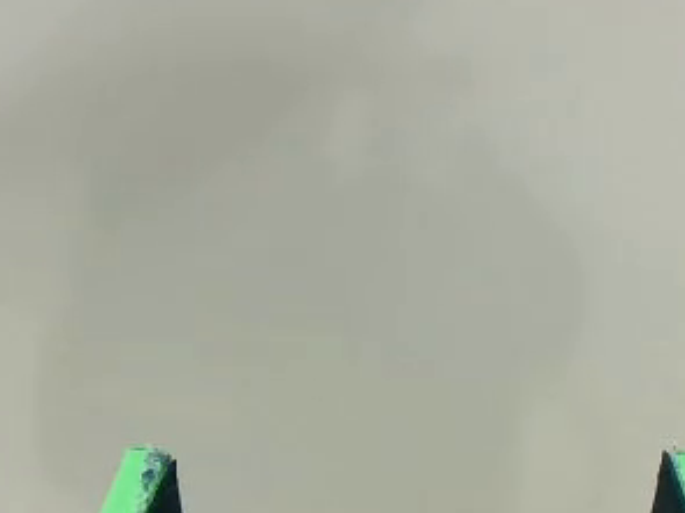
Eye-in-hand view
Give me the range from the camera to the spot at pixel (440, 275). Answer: 14.7 inches
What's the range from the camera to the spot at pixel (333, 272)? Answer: 14.9 inches
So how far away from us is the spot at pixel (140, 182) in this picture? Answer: 16.2 inches
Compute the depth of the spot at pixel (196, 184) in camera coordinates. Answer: 16.0 inches
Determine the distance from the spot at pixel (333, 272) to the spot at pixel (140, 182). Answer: 4.4 inches
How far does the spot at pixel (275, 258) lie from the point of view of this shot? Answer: 15.2 inches
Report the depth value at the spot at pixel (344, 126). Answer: 16.2 inches
